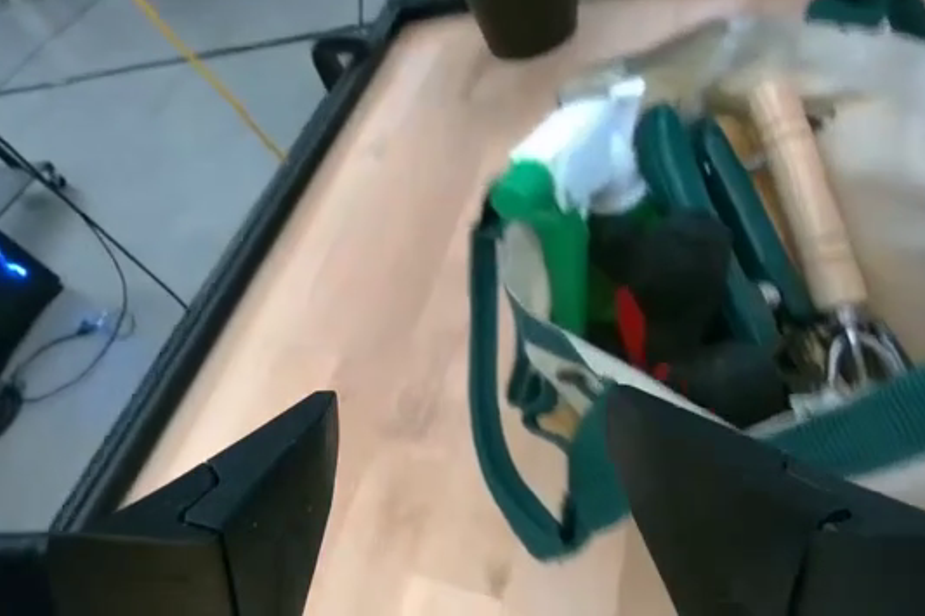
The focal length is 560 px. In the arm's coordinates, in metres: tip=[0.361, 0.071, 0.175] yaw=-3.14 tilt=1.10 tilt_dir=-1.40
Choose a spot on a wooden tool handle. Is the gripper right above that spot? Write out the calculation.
Wooden tool handle: pixel (800, 165)
Spot straight below the gripper: (520, 517)
Error right in the image ~ 0.115 m
Error up in the image ~ 0.113 m
Image right, in the arm's axes = (cos(yaw), sin(yaw)) = (cos(-3.14), sin(-3.14)) = (-1.000, -0.002)
Image up, in the arm's axes = (-sin(yaw), cos(yaw)) = (0.002, -1.000)
Move = error right * image right + error up * image up = 0.115 * (-1.000, -0.002) + 0.113 * (0.002, -1.000) = (-0.115, -0.113) m
New position = tip + move = (0.361, 0.071) + (-0.115, -0.113) = (0.246, -0.042) m
Distance to move = sqrt((-0.115)**2 + (-0.113)**2) = 0.161 m
Lined up (within 0.02 m)? 0.161 >= 0.02, so no
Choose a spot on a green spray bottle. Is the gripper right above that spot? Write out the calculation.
Green spray bottle: pixel (559, 226)
Spot straight below the gripper: (520, 517)
Error right in the image ~ 0.027 m
Error up in the image ~ 0.084 m
Image right, in the arm's axes = (cos(yaw), sin(yaw)) = (cos(-3.14), sin(-3.14)) = (-1.000, -0.002)
Image up, in the arm's axes = (-sin(yaw), cos(yaw)) = (0.002, -1.000)
Move = error right * image right + error up * image up = 0.027 * (-1.000, -0.002) + 0.084 * (0.002, -1.000) = (-0.027, -0.084) m
New position = tip + move = (0.361, 0.071) + (-0.027, -0.084) = (0.334, -0.013) m
Distance to move = sqrt((-0.027)**2 + (-0.084)**2) = 0.088 m
Lined up (within 0.02 m)? 0.088 >= 0.02, so no
